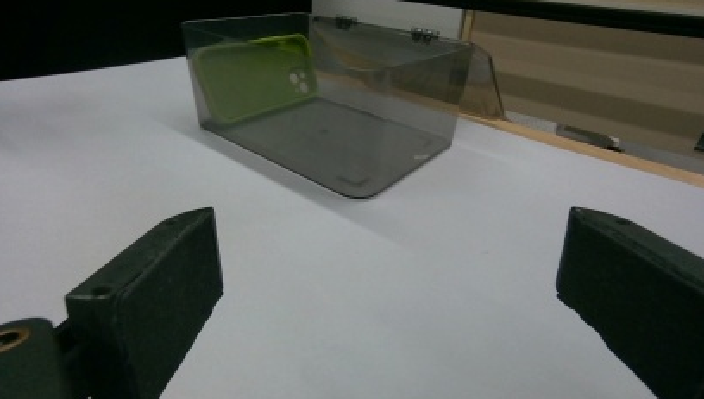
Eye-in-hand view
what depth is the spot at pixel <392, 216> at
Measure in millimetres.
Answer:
272 mm
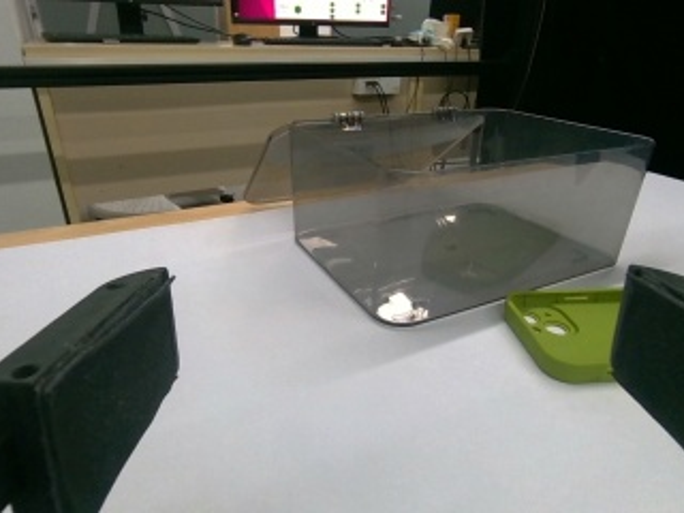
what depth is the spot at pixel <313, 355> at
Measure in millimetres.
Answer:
260 mm
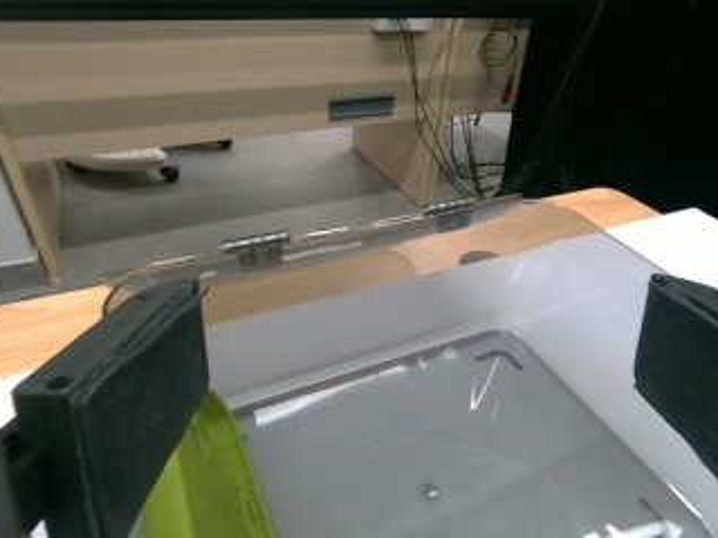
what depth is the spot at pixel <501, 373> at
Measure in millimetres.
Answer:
295 mm
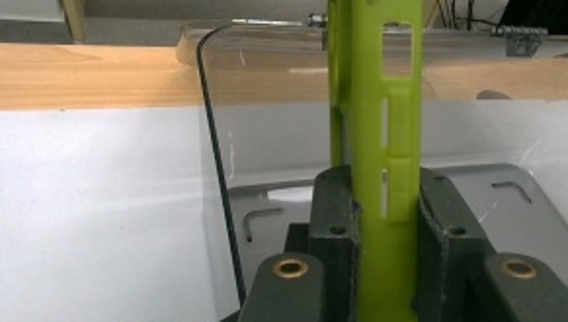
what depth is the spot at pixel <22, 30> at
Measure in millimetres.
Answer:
1278 mm
